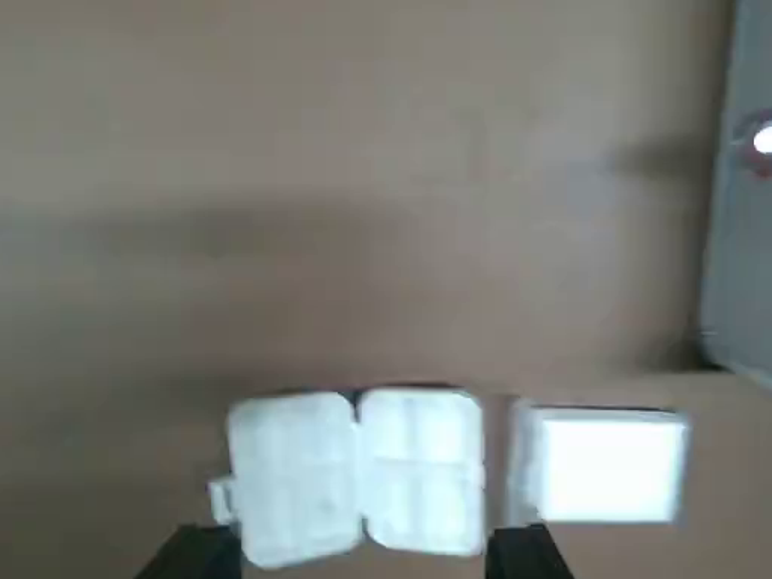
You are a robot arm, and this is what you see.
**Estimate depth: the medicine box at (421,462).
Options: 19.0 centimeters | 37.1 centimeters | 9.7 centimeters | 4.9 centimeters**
37.1 centimeters

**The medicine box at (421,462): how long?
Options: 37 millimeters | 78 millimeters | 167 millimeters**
167 millimeters

